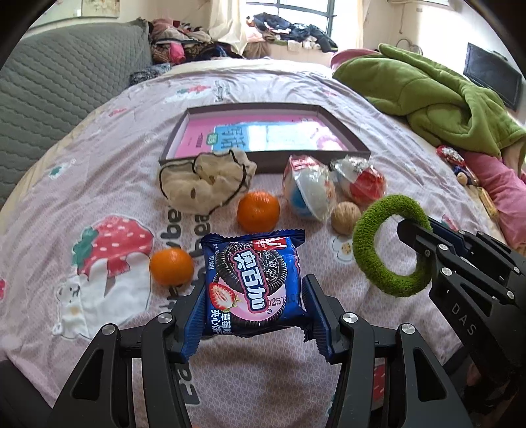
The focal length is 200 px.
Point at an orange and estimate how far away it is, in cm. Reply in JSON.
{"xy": [258, 208], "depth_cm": 18.0}
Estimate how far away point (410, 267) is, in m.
0.174
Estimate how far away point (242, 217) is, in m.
0.185
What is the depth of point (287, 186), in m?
0.188
